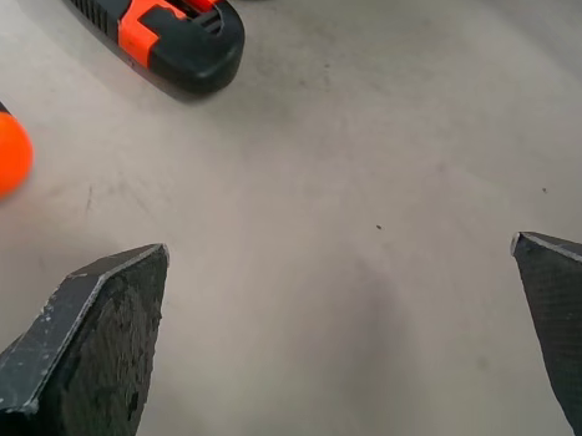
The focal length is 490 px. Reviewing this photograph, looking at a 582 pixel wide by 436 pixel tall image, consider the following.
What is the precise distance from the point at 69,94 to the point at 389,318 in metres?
0.106

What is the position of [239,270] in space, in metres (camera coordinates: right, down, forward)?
(-0.013, 0.013, 0.124)

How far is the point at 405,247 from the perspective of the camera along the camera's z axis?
0.145 m

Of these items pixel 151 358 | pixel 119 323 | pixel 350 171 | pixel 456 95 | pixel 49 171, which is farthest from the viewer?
pixel 456 95

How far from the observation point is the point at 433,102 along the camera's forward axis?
187 mm

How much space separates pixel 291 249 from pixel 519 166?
4.05 inches

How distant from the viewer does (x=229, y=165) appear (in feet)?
0.463

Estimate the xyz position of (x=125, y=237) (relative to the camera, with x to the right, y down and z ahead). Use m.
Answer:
(-0.040, 0.005, 0.119)

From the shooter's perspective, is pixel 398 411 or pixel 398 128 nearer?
pixel 398 411

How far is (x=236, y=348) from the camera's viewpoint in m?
0.113

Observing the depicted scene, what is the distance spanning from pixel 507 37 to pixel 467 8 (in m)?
0.024

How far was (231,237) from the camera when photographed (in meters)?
0.128

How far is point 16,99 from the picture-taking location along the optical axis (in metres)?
0.130

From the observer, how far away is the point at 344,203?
146mm

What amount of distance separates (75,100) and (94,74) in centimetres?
1.2

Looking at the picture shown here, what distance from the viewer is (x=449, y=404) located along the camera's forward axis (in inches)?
4.69

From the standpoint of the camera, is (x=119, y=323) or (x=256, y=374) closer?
(x=119, y=323)
